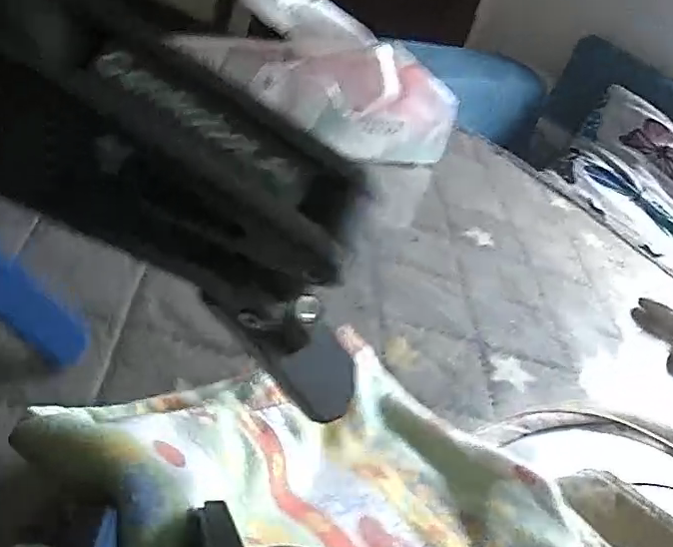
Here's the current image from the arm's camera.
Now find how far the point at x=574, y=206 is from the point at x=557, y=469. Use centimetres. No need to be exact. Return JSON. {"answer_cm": 35}
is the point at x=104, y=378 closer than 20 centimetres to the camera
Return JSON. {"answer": false}
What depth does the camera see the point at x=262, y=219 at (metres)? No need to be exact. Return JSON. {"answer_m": 0.12}
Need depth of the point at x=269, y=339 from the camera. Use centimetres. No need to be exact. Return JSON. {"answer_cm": 16}
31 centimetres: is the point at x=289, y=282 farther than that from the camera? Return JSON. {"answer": false}
